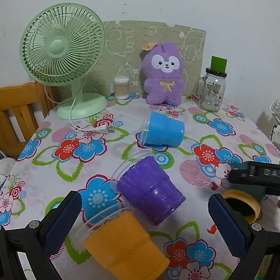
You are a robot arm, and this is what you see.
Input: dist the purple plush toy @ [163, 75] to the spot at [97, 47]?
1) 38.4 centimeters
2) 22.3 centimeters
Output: 2)
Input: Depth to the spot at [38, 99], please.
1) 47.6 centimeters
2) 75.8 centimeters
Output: 1)
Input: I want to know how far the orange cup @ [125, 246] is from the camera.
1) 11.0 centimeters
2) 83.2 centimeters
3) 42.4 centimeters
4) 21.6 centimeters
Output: 1)
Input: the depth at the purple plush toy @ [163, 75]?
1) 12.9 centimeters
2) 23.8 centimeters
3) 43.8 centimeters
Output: 3)
